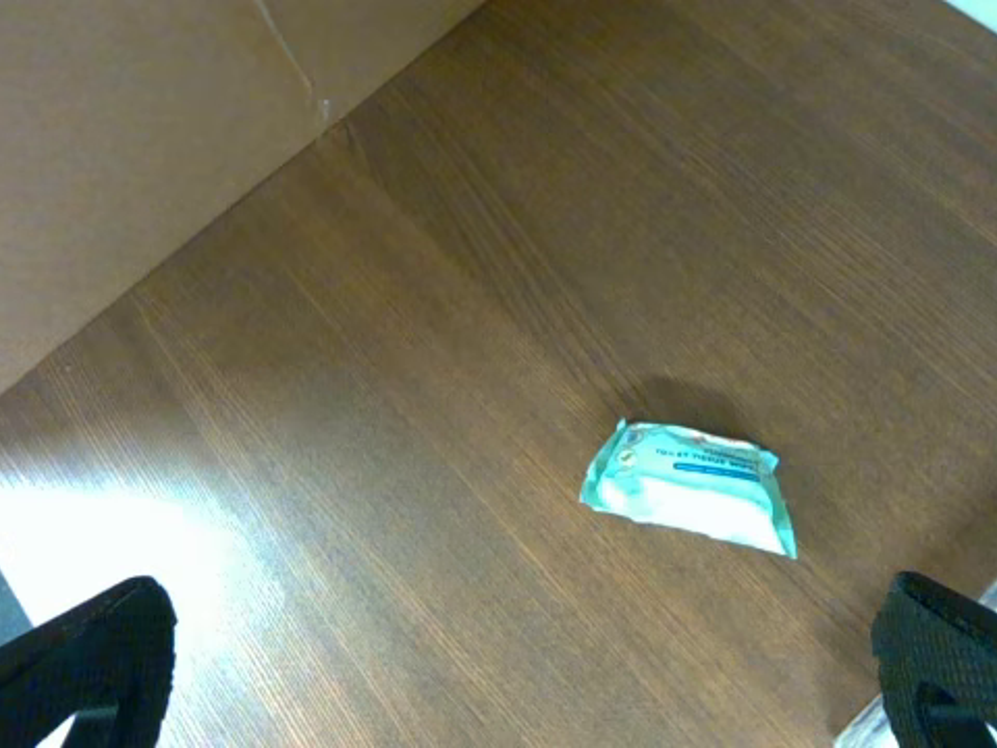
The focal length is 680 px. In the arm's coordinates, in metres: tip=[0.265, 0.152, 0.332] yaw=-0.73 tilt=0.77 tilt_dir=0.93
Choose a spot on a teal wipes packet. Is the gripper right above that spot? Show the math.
Teal wipes packet: pixel (684, 478)
Where the gripper would land: (597, 598)
Offset right in the image ~ 0.053 m
Offset up in the image ~ 0.066 m
Image right, in the arm's axes = (cos(yaw), sin(yaw)) = (cos(-0.73), sin(-0.73)) = (0.745, -0.667)
Image up, in the arm's axes = (-sin(yaw), cos(yaw)) = (0.667, 0.745)
Move = offset right * image right + offset up * image up = 0.053 * (0.745, -0.667) + 0.066 * (0.667, 0.745) = (0.084, 0.014) m
New position = tip + move = (0.265, 0.152) + (0.084, 0.014) = (0.349, 0.166) m
Distance to move = sqrt(0.084**2 + 0.014**2) = 0.085 m
Lined up (within 0.02 m)? 0.085 >= 0.02, so no
